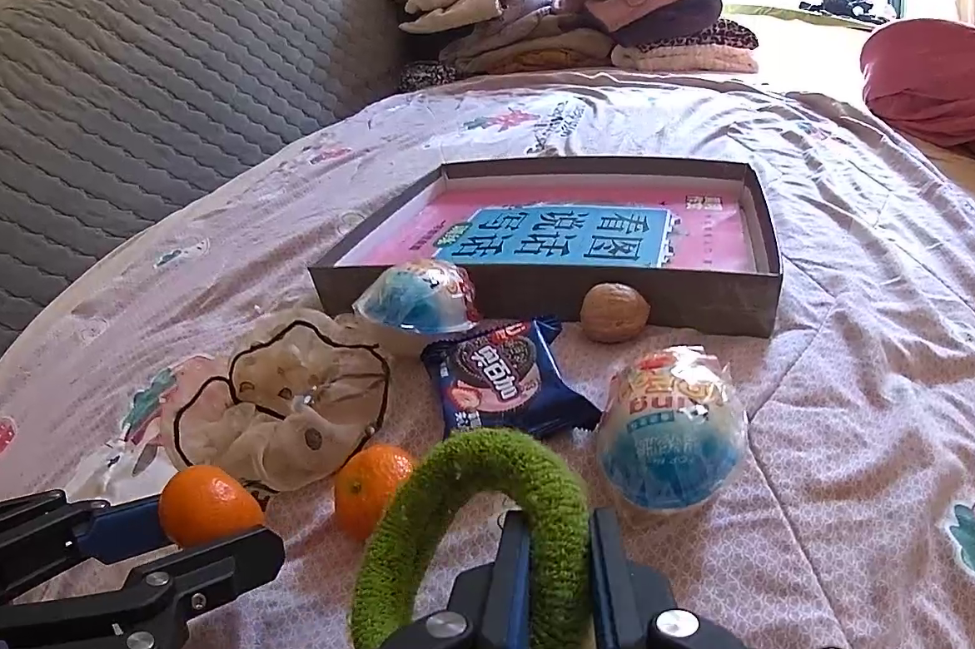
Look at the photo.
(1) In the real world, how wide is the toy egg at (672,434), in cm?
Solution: It's about 5.3 centimeters across.
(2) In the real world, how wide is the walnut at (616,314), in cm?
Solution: It's about 3.4 centimeters across.
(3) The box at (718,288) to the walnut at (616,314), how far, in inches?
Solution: They're about 2.2 inches apart.
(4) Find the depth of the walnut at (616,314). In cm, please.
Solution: The walnut at (616,314) sits about 25.3 centimeters away.
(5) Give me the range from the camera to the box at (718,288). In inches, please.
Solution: The camera is 10.1 inches from the box at (718,288).
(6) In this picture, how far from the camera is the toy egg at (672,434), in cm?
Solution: The depth is 15.9 centimeters.
